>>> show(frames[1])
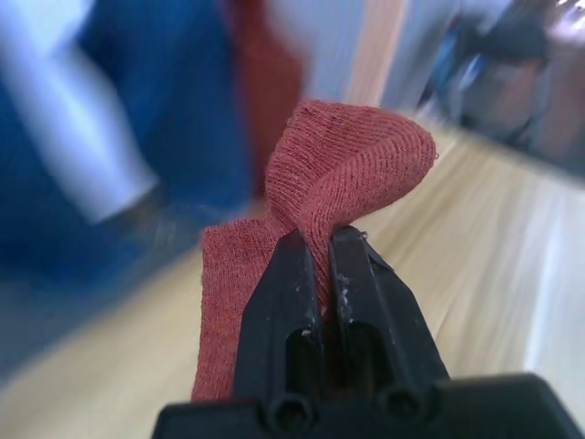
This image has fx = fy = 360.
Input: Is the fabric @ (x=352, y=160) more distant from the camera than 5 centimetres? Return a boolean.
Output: True
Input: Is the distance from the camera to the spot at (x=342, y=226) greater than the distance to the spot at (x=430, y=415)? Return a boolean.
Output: True
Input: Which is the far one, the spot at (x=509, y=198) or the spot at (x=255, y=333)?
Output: The spot at (x=509, y=198).
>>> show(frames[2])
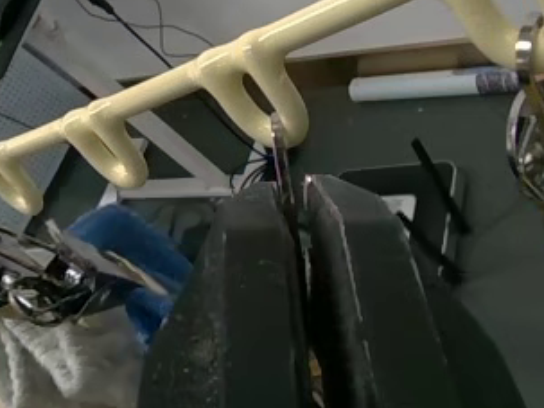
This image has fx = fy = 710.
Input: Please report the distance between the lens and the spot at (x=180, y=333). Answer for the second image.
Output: 7.1 centimetres.
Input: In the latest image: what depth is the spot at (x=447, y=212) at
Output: 108.5 centimetres.
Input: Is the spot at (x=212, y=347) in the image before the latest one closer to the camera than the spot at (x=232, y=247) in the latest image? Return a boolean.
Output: False
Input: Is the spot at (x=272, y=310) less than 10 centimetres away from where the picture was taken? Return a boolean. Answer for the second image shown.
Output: True
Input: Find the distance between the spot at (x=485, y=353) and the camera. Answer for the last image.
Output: 7.1 centimetres.
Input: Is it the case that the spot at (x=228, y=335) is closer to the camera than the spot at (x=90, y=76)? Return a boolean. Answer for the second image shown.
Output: True
